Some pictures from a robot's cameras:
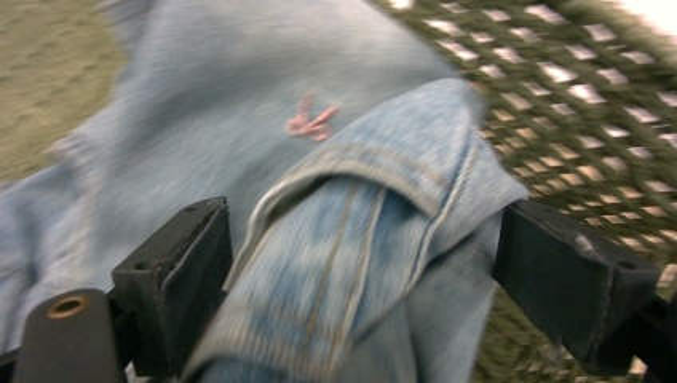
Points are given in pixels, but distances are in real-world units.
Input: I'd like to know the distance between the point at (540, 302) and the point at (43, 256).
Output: 21.1 centimeters
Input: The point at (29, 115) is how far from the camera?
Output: 18.5 centimeters
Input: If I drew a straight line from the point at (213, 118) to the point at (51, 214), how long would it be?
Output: 9.4 centimeters
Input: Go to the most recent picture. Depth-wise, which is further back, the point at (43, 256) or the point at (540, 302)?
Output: the point at (43, 256)
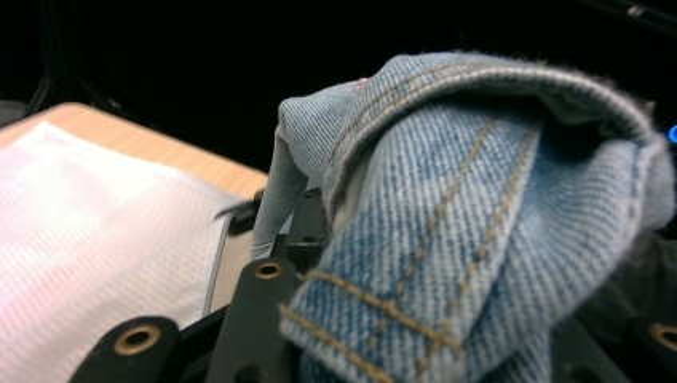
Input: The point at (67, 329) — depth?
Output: 32.0 centimeters
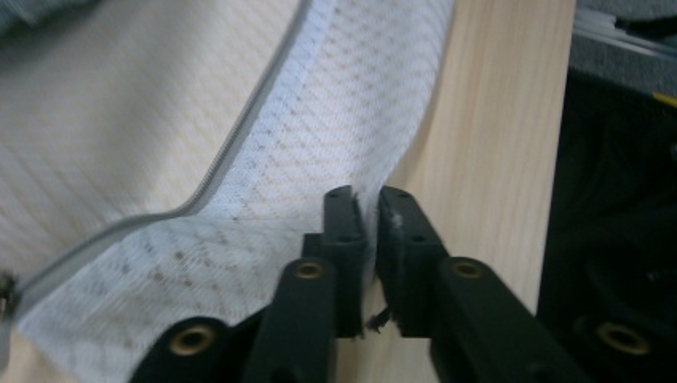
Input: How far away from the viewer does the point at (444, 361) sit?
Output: 6.6 centimeters
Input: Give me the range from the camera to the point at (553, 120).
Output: 13.9 centimeters
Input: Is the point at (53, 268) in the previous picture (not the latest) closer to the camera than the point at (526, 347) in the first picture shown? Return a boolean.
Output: false
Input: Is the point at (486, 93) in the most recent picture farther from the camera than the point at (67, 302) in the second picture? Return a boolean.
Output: false
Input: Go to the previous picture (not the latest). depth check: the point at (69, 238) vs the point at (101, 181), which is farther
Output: the point at (101, 181)
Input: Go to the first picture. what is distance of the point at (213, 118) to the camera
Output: 17.9 centimeters
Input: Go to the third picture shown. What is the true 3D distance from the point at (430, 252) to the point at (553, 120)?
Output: 10.4 centimeters
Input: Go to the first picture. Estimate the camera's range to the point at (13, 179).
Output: 17.5 centimeters
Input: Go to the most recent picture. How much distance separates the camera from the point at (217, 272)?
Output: 8.9 centimeters
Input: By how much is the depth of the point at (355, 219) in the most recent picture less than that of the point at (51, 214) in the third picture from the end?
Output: 8.7 centimeters
